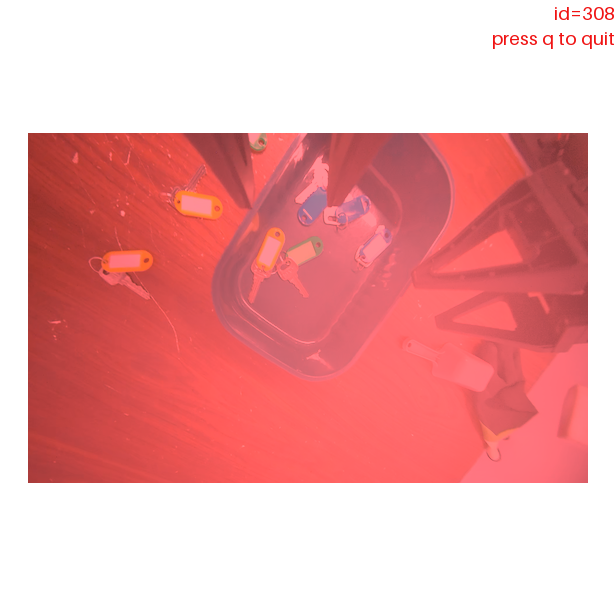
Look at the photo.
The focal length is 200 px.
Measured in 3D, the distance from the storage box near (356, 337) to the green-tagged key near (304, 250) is 117 millimetres.
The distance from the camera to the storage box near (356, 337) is 227 millimetres.
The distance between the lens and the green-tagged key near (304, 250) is 243 millimetres.
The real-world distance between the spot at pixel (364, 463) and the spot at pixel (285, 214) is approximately 408 millimetres.
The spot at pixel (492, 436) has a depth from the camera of 367 millimetres.
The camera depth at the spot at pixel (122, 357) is 240 millimetres.
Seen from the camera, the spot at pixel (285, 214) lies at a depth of 234 millimetres.
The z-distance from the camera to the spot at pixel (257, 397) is 286 millimetres.
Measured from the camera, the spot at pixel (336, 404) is 313 millimetres away.
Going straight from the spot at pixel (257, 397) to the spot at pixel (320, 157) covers 304 millimetres.
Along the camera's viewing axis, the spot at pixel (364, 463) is 353 millimetres out.
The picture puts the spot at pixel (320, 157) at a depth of 227 millimetres.
